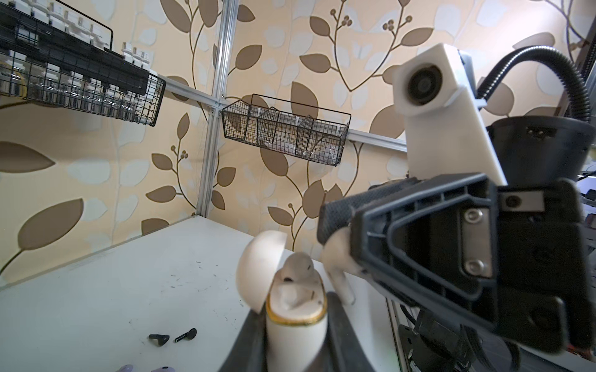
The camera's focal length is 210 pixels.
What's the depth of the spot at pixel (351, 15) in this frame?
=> About 64.5 cm
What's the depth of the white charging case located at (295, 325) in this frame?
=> About 6.5 cm
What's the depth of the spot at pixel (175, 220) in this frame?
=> About 75.2 cm
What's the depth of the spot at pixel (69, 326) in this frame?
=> About 33.2 cm
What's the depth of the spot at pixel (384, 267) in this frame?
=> About 7.2 cm
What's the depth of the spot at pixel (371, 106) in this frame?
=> About 65.7 cm
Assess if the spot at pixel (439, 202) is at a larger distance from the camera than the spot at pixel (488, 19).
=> No
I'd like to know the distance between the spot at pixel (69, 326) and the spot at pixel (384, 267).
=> About 50.7 cm
